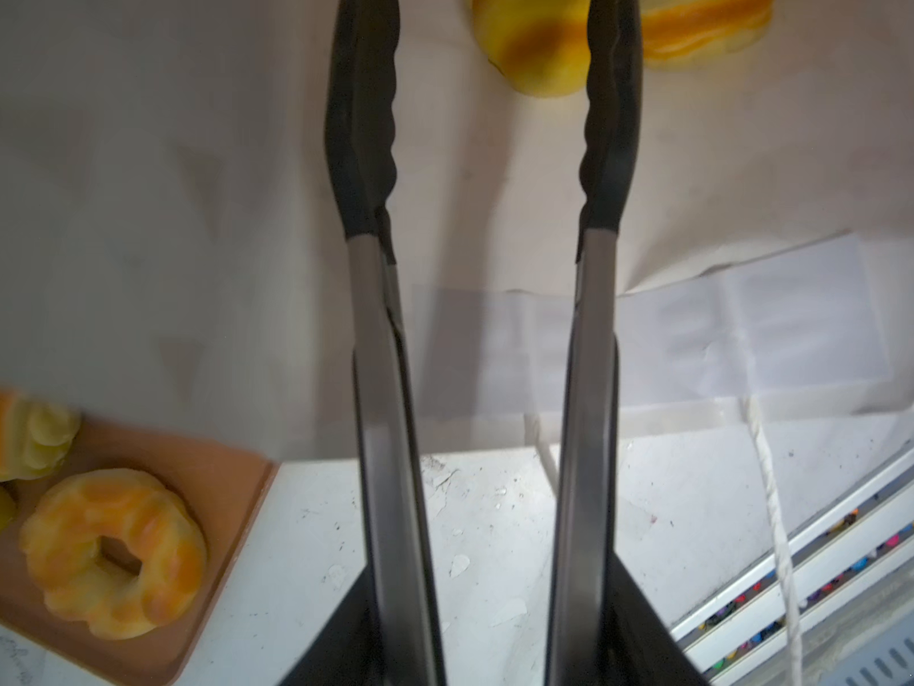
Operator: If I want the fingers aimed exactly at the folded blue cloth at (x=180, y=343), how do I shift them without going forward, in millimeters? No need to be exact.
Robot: not in view
